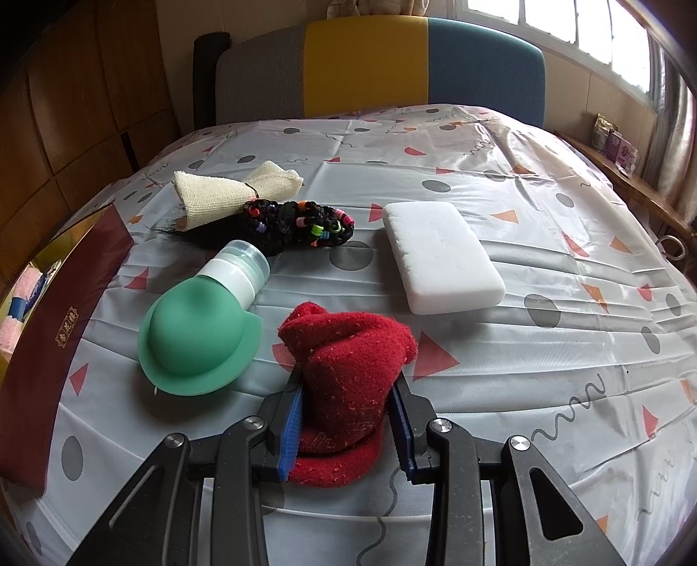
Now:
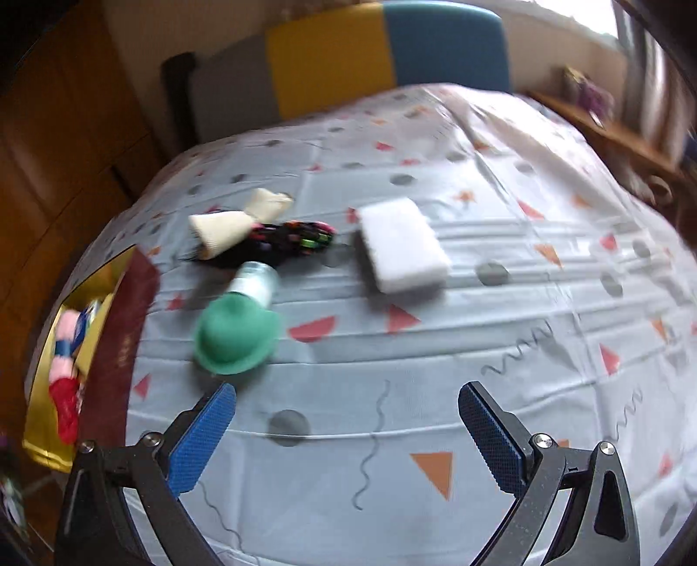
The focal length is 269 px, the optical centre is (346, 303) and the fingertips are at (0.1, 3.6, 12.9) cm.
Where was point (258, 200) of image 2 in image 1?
[263, 173]
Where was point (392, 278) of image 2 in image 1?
[430, 292]
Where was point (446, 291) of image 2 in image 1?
[489, 324]
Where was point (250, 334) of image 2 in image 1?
[217, 341]
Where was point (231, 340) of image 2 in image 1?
[188, 345]
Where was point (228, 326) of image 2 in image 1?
[187, 324]
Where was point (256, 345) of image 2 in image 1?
[224, 359]
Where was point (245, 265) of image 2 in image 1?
[229, 245]
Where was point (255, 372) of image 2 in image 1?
[217, 400]
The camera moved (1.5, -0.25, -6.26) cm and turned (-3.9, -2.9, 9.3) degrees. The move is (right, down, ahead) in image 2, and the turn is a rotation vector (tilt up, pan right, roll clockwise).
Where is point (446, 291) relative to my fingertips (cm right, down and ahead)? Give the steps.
In image 1: (489, 324)
Lens distortion: too large to triangulate
Depth ≈ 19.9 cm
Right of the camera ≈ 7.8 cm
Down from the camera ≈ -0.9 cm
Offset = (right, down, depth) - fingertips = (7.8, -0.9, 19.9) - (0.1, 3.6, 12.9) = (7.7, -4.5, 7.0) cm
Would closing now pinch that exact spot? no
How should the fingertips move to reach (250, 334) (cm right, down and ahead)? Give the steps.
In image 1: (217, 341)
Lens distortion: too large to triangulate
Depth ≈ 17.9 cm
Right of the camera ≈ -6.7 cm
Down from the camera ≈ 2.2 cm
Offset = (right, down, depth) - fingertips = (-6.7, 2.2, 17.9) - (0.1, 3.6, 12.9) = (-6.8, -1.4, 5.0) cm
Would closing now pinch that exact spot? no
